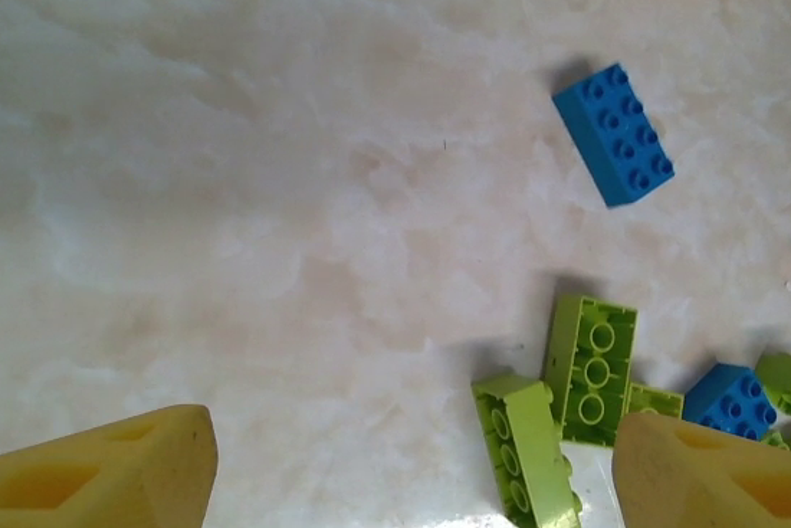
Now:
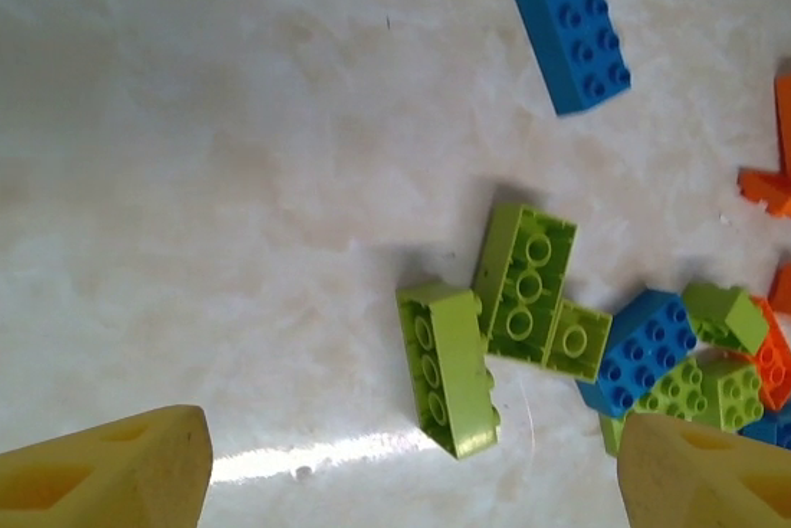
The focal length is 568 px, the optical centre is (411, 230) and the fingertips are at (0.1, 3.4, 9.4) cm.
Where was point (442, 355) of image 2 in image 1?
[519, 443]
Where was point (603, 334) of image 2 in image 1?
[676, 414]
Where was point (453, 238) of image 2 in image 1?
[521, 331]
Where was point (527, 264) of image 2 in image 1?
[592, 350]
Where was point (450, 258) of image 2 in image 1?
[520, 350]
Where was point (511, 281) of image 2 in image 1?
[578, 368]
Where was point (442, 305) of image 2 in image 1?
[515, 397]
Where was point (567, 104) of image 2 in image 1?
[615, 197]
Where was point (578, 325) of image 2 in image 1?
[650, 407]
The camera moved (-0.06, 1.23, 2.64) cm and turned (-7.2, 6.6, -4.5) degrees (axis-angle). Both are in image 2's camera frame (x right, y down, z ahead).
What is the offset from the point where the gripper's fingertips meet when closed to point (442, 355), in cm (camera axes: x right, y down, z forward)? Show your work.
Match in image 1: (519, 443)
Lens distortion: small, but there's too little parallax to triangulate reliably
Depth: about 21.0 cm
Right of the camera = (x - centre x) * depth / focal length = (442 - 411) * 21.0 / 568 = 1.1 cm
Down from the camera = (y - centre y) * depth / focal length = (355 - 230) * 21.0 / 568 = 4.6 cm
From the fingertips = (right, down, depth) - fingertips = (1.1, 4.6, 21.0) - (0.1, 3.4, 9.4) = (1.0, 1.2, 11.6) cm
Would closing now pinch that exact spot? no
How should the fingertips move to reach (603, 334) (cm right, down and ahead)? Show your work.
Match in image 1: (676, 414)
Lens distortion: small, but there's too little parallax to triangulate reliably
Depth: about 25.6 cm
Right of the camera = (x - centre x) * depth / focal length = (603 - 411) * 25.6 / 568 = 8.7 cm
Down from the camera = (y - centre y) * depth / focal length = (334 - 230) * 25.6 / 568 = 4.7 cm
From the fingertips = (right, down, depth) - fingertips = (8.7, 4.7, 25.6) - (0.1, 3.4, 9.4) = (8.6, 1.3, 16.2) cm
Would closing now pinch that exact spot? no
